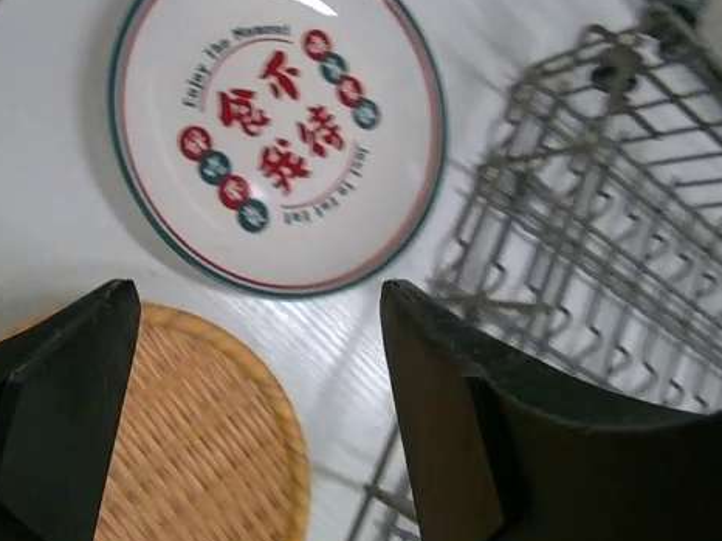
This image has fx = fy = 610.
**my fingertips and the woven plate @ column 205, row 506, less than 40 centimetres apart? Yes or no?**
Yes.

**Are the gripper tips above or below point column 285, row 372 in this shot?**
Above.

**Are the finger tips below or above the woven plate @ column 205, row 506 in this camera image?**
Above.

